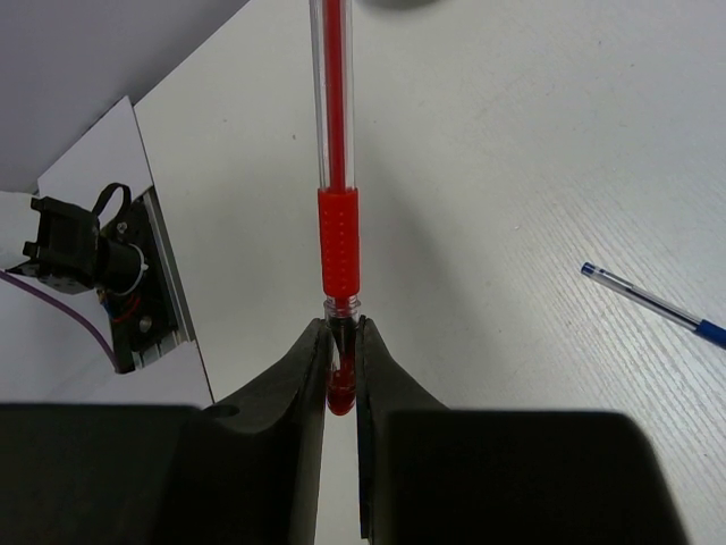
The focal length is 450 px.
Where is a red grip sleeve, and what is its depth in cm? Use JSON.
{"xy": [336, 209], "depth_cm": 11.4}
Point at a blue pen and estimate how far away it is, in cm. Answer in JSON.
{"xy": [707, 329], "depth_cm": 30.0}
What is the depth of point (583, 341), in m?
0.336
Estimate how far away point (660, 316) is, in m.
0.318
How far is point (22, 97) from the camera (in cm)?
62.0
